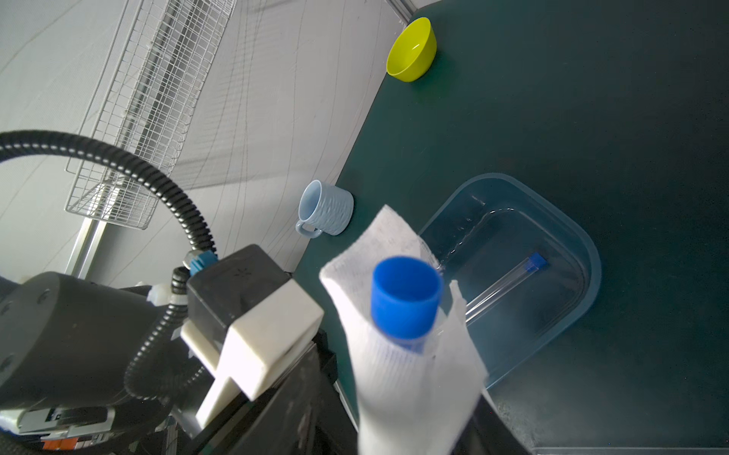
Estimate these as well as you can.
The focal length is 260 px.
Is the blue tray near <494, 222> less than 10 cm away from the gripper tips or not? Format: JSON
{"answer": false}
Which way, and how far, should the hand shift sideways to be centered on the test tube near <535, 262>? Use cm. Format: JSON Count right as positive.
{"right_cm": 17.3}
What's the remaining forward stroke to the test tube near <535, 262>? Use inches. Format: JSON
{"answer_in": 6.5}
